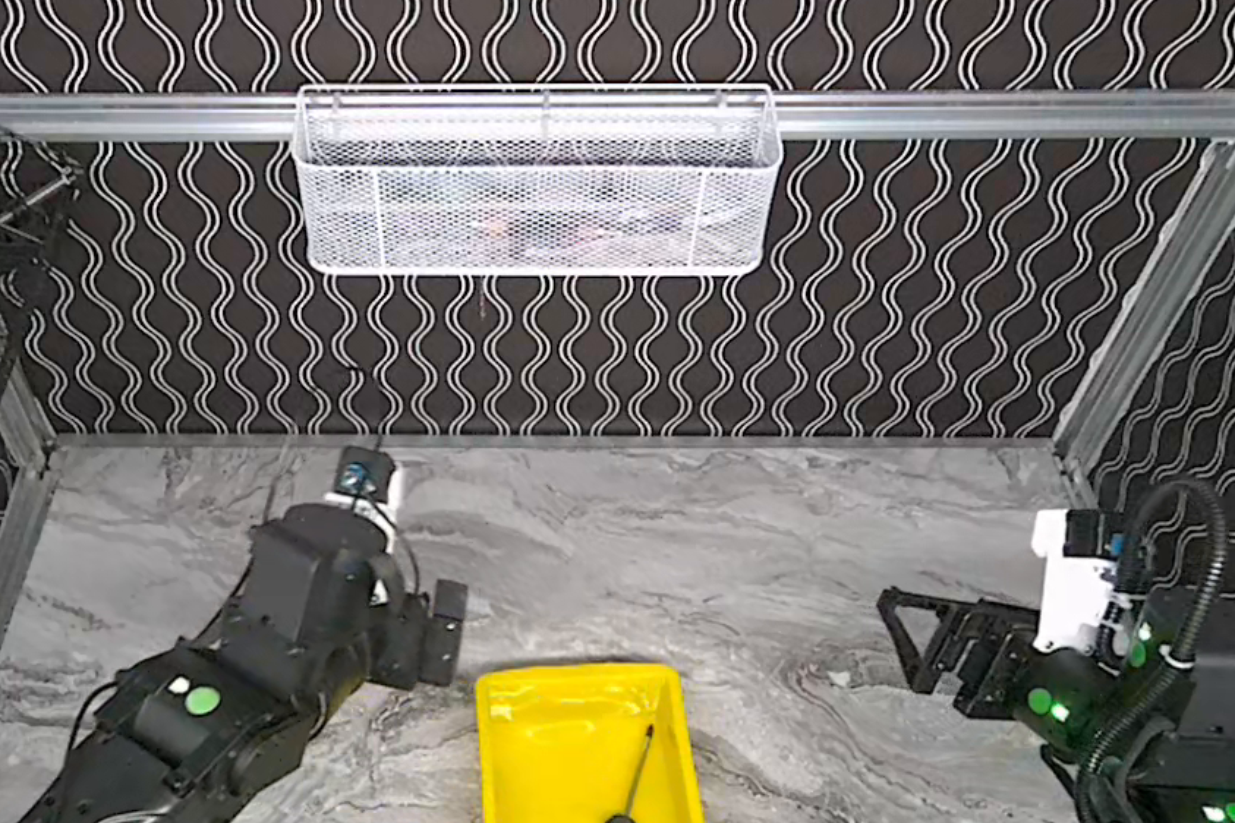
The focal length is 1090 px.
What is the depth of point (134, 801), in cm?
48.8
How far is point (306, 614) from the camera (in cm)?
55.3
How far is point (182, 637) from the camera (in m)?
0.59
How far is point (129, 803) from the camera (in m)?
0.49
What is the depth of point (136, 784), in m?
0.49
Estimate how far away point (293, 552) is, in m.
0.54
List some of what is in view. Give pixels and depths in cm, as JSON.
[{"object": "aluminium corner frame post", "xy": [1229, 176], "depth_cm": 97.6}]
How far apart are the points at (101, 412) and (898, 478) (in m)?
0.90
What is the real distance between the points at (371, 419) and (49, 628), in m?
0.41
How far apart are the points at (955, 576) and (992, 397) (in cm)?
24.7
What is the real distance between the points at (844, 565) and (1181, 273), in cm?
42.1
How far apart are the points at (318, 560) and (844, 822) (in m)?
0.61
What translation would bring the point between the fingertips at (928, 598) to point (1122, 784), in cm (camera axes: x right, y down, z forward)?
3.0, 9.3, -18.9
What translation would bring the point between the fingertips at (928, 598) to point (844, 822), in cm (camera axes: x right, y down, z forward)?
-0.5, 20.1, 17.1
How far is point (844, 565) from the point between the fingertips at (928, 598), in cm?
35.7
